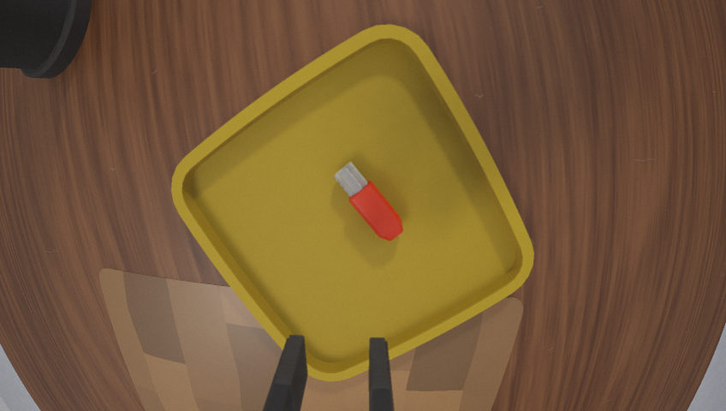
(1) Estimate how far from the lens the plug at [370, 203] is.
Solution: 0.179 metres.
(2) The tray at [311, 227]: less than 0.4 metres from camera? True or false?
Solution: True.
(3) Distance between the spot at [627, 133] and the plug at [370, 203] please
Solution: 0.191 metres.
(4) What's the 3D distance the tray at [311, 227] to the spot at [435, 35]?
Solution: 0.135 metres.
